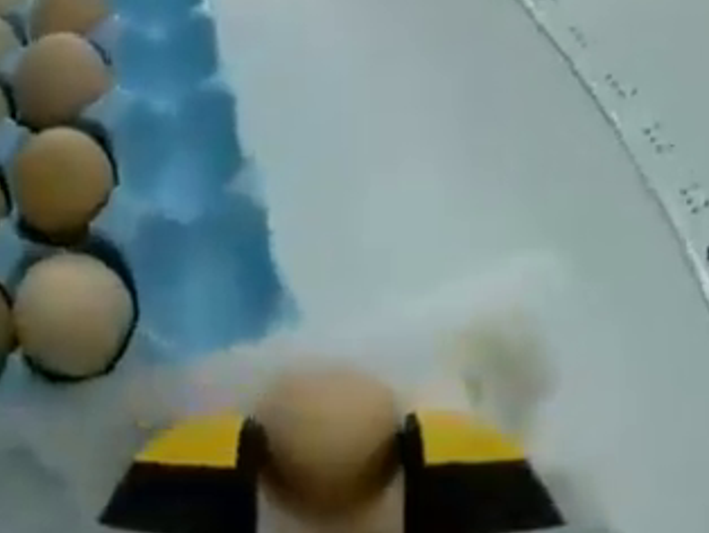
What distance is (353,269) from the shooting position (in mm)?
177

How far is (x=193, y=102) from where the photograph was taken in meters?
0.17

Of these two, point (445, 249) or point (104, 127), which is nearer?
point (104, 127)

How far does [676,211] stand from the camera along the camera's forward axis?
8.21 inches

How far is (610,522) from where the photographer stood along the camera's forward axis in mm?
150

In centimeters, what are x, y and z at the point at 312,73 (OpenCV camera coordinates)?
(-1.9, -9.1, 21.0)

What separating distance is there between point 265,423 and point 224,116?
4.38 inches

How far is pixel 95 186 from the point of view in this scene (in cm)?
13.4

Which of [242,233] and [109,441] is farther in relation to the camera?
[242,233]

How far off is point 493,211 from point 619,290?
69mm

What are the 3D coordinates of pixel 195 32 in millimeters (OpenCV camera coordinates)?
(-69, -99, 178)

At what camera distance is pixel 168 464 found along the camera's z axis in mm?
81

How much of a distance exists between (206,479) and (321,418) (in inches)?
1.41

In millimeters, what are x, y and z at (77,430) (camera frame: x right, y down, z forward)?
(-80, 52, 119)

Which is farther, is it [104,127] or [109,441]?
[104,127]

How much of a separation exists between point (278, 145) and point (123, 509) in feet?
0.52

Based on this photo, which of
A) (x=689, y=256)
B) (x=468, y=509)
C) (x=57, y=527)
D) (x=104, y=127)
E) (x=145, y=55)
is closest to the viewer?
(x=468, y=509)

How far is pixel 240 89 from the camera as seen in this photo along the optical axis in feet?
0.66

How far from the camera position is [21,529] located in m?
0.11

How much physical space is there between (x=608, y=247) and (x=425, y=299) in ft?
0.30

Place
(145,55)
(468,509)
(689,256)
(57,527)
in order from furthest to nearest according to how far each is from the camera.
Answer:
1. (689,256)
2. (145,55)
3. (57,527)
4. (468,509)

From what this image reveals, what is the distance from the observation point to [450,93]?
216mm

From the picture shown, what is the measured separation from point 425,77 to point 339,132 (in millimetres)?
57
